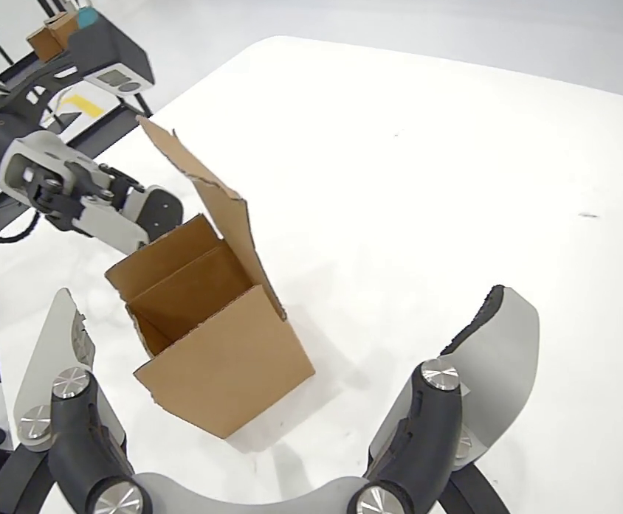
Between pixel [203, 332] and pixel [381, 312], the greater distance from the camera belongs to pixel [381, 312].
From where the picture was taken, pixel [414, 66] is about 43.1 centimeters away.
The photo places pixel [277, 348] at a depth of 20.4 centimeters.
